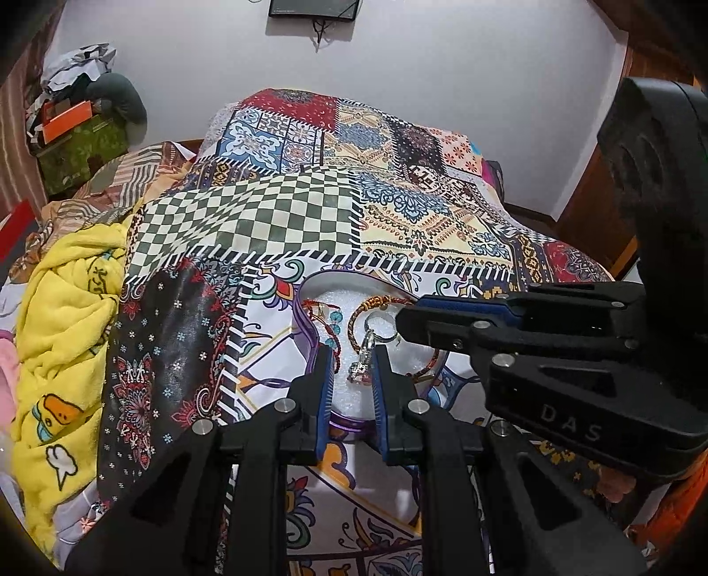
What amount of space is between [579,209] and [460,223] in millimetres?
2075

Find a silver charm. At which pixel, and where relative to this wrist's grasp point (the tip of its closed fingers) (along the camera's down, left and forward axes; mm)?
(360, 361), offset (8, -3, 17)

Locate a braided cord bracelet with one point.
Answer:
[381,305]

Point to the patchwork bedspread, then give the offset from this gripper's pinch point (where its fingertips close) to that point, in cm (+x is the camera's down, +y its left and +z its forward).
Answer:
(275, 216), offset (-9.5, 7.0, 9.5)

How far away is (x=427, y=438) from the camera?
0.064m

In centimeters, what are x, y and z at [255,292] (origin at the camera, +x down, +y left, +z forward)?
(0.5, 7.0, 18.0)

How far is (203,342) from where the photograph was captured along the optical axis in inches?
6.54

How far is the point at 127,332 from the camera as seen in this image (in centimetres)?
17.8

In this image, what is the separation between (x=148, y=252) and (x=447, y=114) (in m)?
1.567

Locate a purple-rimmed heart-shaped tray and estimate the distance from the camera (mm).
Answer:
[305,321], 156 mm

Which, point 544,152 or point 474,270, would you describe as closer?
point 474,270

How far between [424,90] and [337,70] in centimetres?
46.6

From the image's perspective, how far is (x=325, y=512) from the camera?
0.334ft

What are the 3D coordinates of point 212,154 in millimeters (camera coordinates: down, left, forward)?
(-238, 259, 403)

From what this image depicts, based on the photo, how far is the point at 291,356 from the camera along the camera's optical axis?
0.162m

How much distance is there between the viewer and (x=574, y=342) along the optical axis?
2.59 inches

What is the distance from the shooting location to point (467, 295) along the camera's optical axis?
0.237m

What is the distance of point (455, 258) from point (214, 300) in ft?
0.686

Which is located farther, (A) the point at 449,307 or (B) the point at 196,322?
(B) the point at 196,322

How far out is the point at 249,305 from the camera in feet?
0.570

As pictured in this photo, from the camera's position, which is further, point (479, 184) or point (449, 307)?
point (479, 184)
